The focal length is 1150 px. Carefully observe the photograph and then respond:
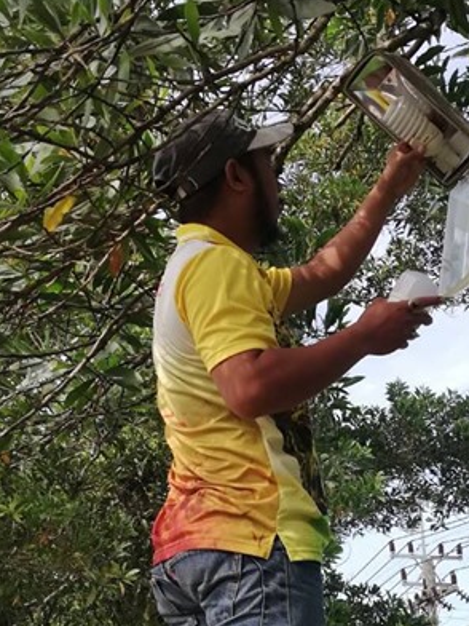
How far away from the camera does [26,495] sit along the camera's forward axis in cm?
652

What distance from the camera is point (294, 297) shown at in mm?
2152

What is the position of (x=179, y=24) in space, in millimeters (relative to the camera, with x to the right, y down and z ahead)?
(-105, -576, 2449)

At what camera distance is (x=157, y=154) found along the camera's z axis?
2.33 m

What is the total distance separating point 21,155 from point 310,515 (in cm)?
128

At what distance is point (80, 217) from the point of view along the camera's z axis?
2959 millimetres

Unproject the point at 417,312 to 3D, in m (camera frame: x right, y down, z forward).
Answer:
(0.31, 0.00, 1.94)

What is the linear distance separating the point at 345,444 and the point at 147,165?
587cm

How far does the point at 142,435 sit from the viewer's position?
21.6 feet

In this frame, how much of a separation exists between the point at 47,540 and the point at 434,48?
4.55 meters

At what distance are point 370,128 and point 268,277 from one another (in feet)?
11.4

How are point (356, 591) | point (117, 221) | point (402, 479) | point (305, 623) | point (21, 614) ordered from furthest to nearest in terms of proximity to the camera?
1. point (402, 479)
2. point (356, 591)
3. point (21, 614)
4. point (117, 221)
5. point (305, 623)

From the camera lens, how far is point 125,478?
700 centimetres

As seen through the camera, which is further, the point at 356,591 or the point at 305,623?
the point at 356,591

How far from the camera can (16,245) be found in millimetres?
2971

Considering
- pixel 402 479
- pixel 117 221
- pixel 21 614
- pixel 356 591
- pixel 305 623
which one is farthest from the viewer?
pixel 402 479

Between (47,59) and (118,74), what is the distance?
0.17 meters

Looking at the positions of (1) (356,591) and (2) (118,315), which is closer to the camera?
(2) (118,315)

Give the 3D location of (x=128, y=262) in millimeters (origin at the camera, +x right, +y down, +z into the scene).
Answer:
(-283, -131, 3226)

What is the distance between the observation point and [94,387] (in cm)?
349

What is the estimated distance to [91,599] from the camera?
7.11 m

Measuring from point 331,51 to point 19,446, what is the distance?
62.7 inches

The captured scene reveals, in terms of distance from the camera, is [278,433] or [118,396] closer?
[278,433]
